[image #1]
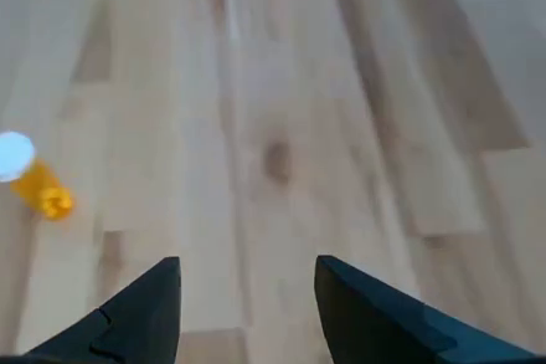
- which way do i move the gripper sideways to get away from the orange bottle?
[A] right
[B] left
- [A]
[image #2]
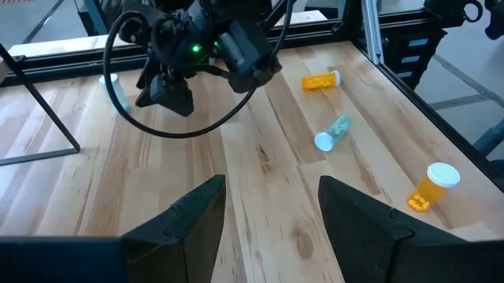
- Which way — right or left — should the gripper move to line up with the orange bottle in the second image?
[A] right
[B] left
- [A]
